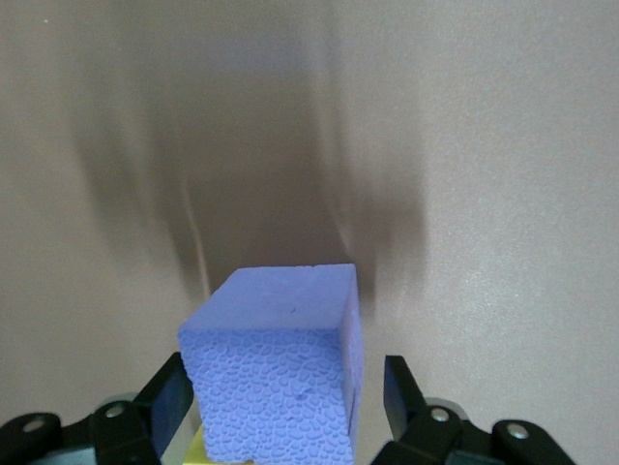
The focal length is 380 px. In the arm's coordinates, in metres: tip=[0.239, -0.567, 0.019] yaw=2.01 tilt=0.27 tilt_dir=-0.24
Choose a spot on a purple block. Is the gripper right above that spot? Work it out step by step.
Purple block: at (281, 388)
Going straight down, the gripper lands at: (288, 378)
Error right in the picture ≈ 0.007 m
Error up in the picture ≈ 0.023 m (as if seen from straight overhead; perspective puts the point's pixel below the landing spot)
Picture right, in the arm's axes = (cos(yaw), sin(yaw)) = (cos(2.01), sin(2.01)) = (-0.425, 0.905)
Picture up, in the arm's axes = (-sin(yaw), cos(yaw)) = (-0.905, -0.425)
Move = error right × picture right + error up × picture up = 0.007 × (-0.425, 0.905) + 0.023 × (-0.905, -0.425) = (-0.024, -0.003) m
Target = tip + move = (0.239, -0.567) + (-0.024, -0.003) = (0.215, -0.570) m
Length of the move = √((-0.024)² + (-0.003)²) = 0.024 m
Lined up (within 0.02 m)? 0.024 ≥ 0.02, so no
